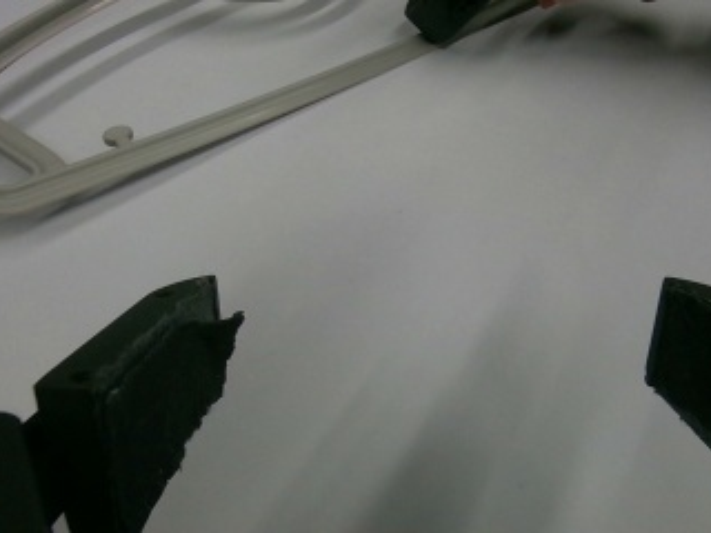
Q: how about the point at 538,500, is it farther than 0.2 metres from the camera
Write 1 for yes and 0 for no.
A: 0
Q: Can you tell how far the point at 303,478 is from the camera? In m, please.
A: 0.131
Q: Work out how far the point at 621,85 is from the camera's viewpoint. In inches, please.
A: 9.3
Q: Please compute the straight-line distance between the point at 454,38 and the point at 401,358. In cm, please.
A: 18.4
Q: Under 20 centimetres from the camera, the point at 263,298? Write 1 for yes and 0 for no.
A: 1
